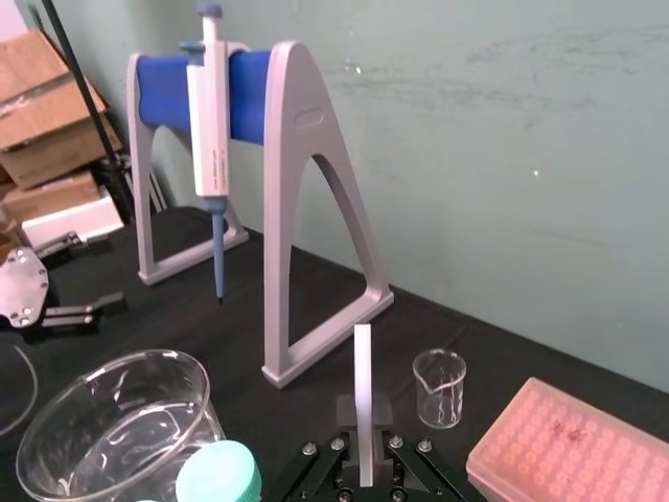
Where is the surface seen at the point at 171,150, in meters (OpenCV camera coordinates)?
(-0.582, -0.376, 1.431)

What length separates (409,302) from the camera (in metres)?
0.459

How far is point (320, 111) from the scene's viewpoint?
312 millimetres

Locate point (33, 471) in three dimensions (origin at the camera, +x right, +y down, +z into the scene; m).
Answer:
(-0.147, 0.103, 0.197)

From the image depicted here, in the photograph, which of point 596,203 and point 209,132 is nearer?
point 209,132

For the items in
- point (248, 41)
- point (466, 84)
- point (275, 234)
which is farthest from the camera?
point (248, 41)

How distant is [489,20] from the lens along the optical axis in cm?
52.6

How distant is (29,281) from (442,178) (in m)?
0.575

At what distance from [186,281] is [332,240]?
0.466 metres

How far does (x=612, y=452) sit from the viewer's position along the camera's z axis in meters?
0.237

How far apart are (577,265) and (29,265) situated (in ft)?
2.159

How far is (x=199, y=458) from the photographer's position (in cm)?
18.3

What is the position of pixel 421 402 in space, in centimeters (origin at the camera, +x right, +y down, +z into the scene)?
(6.4, 11.0, 31.4)

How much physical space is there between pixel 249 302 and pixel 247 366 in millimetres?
107

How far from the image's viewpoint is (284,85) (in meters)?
0.284

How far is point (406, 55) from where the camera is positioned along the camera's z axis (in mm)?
630

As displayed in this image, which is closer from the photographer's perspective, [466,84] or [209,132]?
[209,132]

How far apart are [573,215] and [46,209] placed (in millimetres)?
1619

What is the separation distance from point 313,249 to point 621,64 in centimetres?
72.5

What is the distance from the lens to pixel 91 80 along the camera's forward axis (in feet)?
5.306

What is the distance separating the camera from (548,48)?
0.496m

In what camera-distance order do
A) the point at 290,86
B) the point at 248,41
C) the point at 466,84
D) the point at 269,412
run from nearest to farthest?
the point at 290,86 → the point at 269,412 → the point at 466,84 → the point at 248,41

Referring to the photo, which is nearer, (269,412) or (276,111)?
(276,111)
